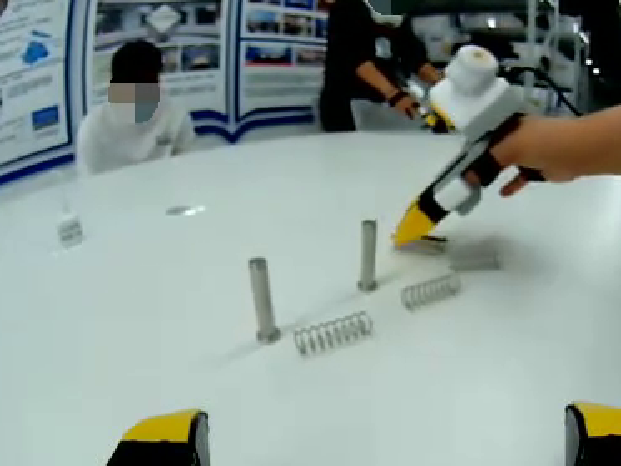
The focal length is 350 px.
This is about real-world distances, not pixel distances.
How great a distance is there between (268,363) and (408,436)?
10.0 cm

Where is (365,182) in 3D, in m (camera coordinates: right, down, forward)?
(0.098, -0.092, 0.629)

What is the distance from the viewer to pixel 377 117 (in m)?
1.505

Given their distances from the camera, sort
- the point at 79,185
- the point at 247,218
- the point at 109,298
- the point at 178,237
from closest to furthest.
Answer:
the point at 109,298, the point at 178,237, the point at 247,218, the point at 79,185

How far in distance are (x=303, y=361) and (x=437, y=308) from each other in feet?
0.377

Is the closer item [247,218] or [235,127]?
[247,218]

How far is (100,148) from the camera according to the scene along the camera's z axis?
1140mm

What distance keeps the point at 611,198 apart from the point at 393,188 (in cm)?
50.0

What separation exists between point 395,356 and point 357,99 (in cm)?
144.6

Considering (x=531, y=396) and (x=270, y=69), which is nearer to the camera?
(x=531, y=396)

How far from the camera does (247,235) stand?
412 millimetres

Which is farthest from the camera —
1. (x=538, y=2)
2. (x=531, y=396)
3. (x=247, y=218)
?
(x=538, y=2)

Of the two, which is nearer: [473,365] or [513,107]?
[473,365]

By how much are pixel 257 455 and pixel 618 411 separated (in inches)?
6.23

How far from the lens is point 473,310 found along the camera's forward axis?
251mm

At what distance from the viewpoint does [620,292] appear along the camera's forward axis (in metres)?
0.245

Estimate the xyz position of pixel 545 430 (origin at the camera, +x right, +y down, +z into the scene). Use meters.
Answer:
(0.122, 0.108, 0.138)

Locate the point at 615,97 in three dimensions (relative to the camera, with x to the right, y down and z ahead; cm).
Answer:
(386.6, -191.0, 309.4)

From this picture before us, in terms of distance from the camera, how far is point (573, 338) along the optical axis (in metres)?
0.201

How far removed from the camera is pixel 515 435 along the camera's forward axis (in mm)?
140

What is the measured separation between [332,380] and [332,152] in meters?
0.799

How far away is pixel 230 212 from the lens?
0.495m

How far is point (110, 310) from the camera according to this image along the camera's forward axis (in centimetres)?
27.2
